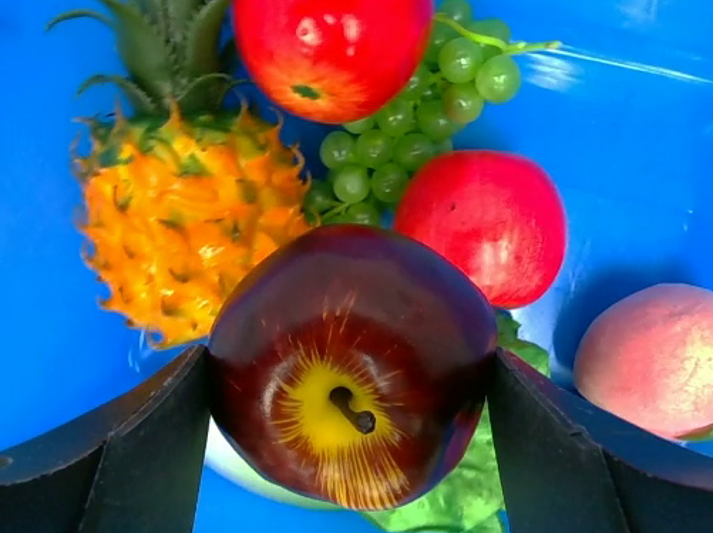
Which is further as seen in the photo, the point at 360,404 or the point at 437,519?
the point at 437,519

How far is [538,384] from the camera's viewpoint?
0.114 m

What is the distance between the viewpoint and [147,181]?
0.211 m

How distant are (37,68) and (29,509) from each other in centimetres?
20.7

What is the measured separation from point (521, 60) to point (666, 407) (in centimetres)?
18.3

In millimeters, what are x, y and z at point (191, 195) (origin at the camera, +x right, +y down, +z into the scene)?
(-63, -27, 214)

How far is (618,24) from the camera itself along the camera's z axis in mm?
259

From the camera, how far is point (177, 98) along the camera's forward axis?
0.737 feet

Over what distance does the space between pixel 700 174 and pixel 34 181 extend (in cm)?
31.9

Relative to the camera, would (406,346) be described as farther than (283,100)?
No

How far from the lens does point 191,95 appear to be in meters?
0.227

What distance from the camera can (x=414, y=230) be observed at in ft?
0.788

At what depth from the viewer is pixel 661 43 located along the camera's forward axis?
0.864ft

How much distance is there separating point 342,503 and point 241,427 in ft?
0.094

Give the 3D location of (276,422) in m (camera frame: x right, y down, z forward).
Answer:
(-0.017, 0.034, 0.121)

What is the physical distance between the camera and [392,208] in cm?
28.0

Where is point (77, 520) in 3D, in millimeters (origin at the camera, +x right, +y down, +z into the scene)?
(-37, 34, 72)

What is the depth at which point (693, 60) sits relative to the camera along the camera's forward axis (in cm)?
26.9

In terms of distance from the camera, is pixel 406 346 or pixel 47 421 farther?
pixel 47 421

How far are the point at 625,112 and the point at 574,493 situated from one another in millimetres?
254

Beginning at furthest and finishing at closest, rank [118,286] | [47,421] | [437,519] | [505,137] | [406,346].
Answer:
[505,137] > [47,421] > [118,286] > [437,519] > [406,346]

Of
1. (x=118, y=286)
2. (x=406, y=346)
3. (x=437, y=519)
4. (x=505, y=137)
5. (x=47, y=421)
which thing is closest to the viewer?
(x=406, y=346)

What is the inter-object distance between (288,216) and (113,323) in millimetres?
117
